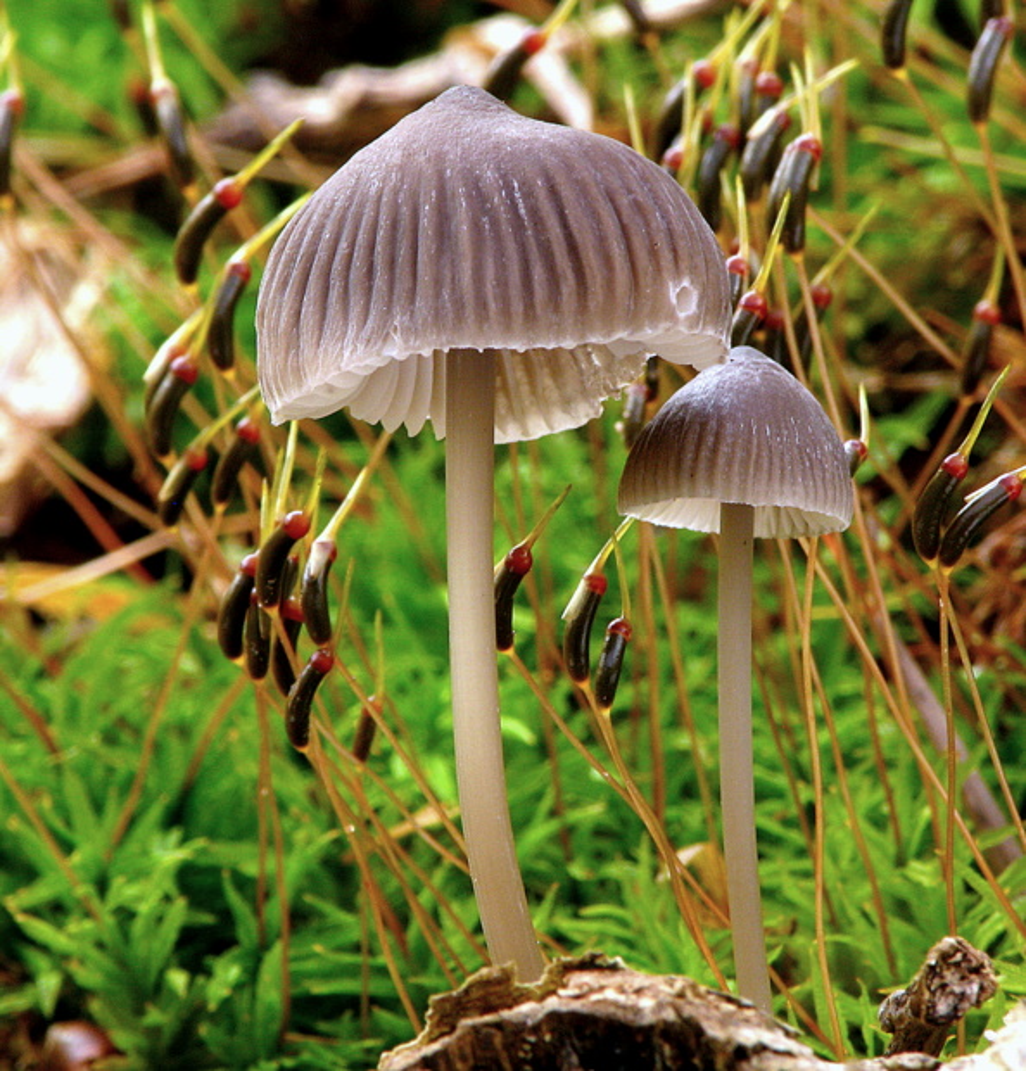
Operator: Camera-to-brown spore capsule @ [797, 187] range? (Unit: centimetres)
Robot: Depth: 8.1 cm.
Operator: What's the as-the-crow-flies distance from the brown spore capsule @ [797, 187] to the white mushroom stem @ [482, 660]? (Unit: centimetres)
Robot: approx 2.6 cm
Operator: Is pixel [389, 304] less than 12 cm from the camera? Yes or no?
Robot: Yes.
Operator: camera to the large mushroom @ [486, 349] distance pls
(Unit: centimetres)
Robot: Around 7.1 cm.
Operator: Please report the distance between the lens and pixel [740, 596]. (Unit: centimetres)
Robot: Pixel [740, 596] sits about 7.5 cm away.
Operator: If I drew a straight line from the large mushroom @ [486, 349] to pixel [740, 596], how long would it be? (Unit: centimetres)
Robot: Roughly 1.5 cm.
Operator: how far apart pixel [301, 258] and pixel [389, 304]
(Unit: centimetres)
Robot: Roughly 0.5 cm.
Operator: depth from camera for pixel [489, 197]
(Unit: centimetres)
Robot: It's roughly 6.5 cm from the lens.
